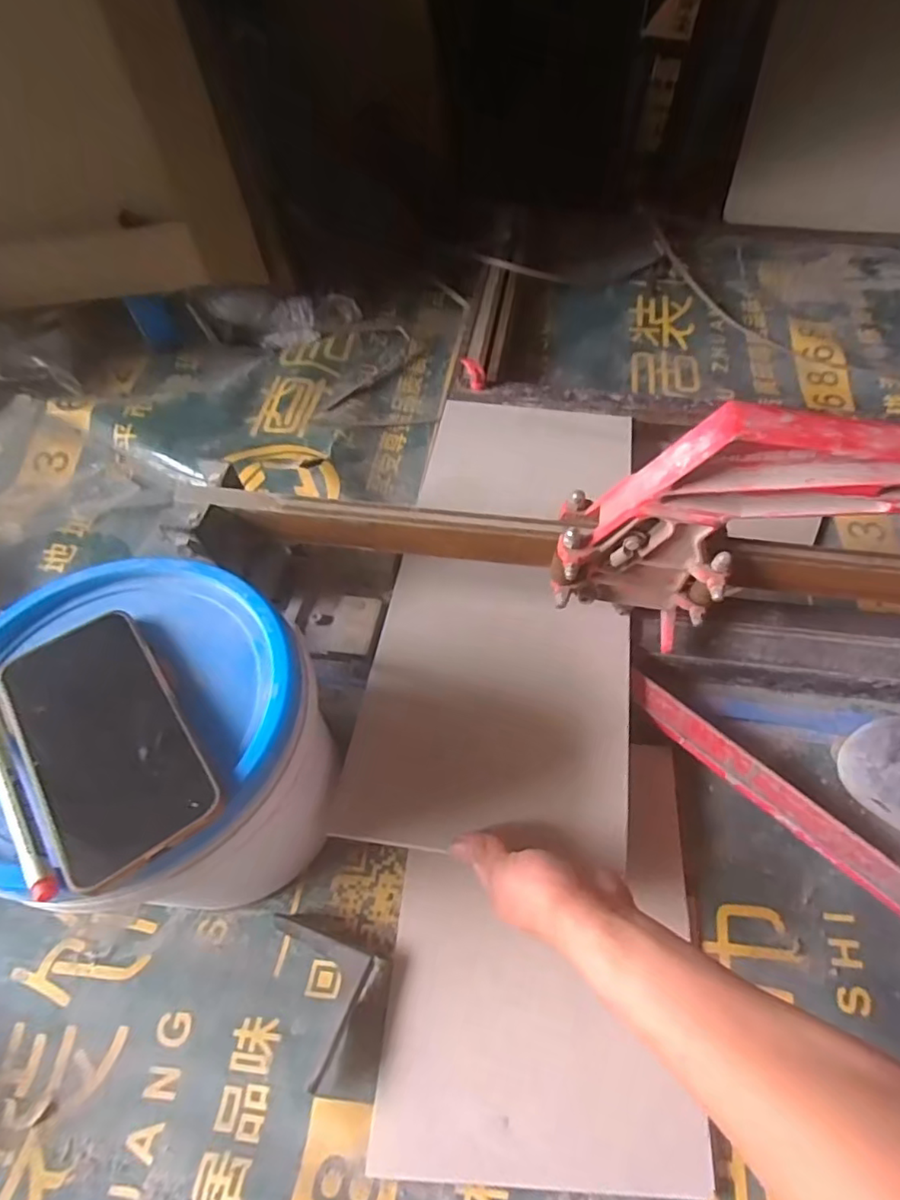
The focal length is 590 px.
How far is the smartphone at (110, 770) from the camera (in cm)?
32.4
